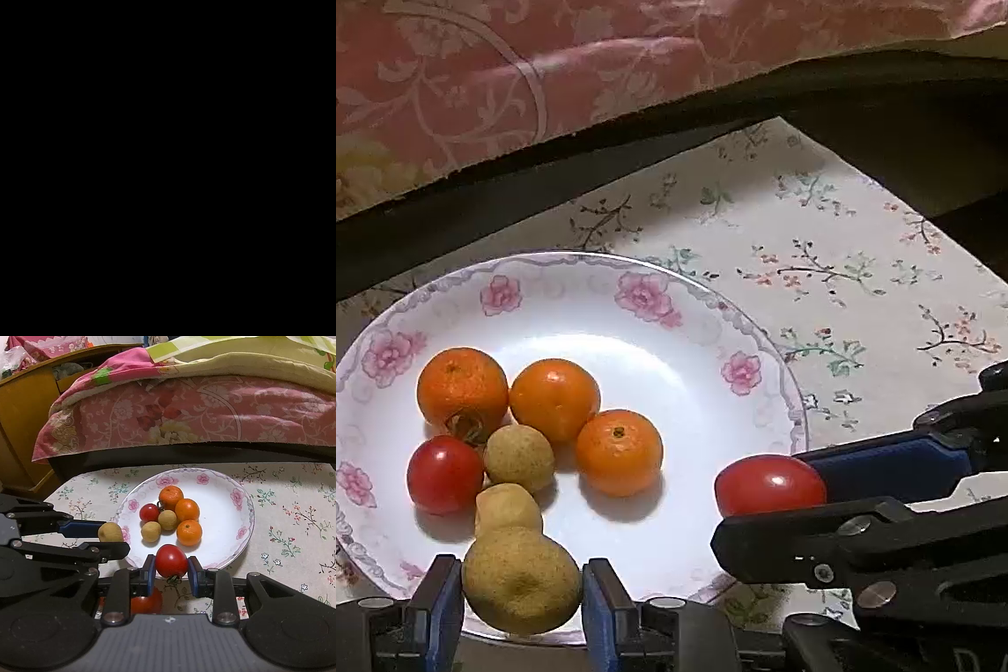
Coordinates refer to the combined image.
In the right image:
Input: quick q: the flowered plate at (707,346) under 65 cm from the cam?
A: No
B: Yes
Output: B
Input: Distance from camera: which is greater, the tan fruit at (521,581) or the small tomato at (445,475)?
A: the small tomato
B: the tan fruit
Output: A
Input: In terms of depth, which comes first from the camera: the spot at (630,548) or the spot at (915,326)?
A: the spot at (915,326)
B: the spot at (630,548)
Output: B
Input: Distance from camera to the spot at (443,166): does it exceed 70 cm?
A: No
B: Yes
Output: A
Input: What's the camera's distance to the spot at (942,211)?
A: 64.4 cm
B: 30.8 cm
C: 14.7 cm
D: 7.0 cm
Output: A
